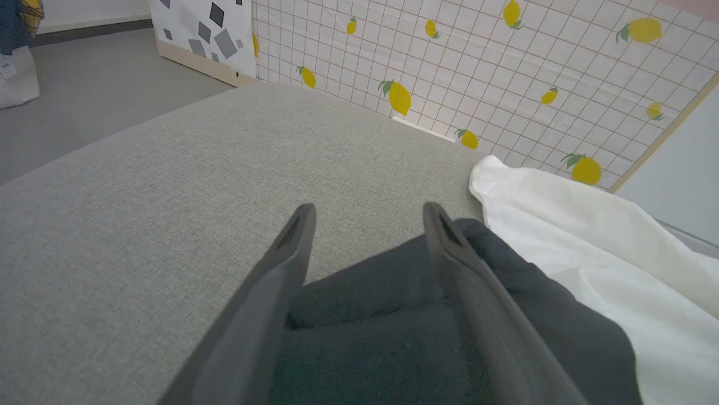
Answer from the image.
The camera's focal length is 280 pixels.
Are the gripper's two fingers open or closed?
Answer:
The gripper's two fingers are open, with a gap between them.
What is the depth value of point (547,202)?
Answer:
Point (547,202) sits 28.8 centimetres from the camera.
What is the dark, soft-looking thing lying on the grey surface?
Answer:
It is a piece of dark fabric, possibly a garment.
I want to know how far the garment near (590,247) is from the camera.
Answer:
Measured from the camera, the garment near (590,247) is 25.6 centimetres away.
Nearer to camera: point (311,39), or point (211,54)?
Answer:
Between point (311,39) and point (211,54), the one more in the foreground is point (311,39).
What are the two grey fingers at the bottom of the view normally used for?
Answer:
Gripping and picking things up
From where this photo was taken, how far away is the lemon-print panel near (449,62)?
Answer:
Relative to the camera, the lemon-print panel near (449,62) sits at a depth of 79.6 centimetres.
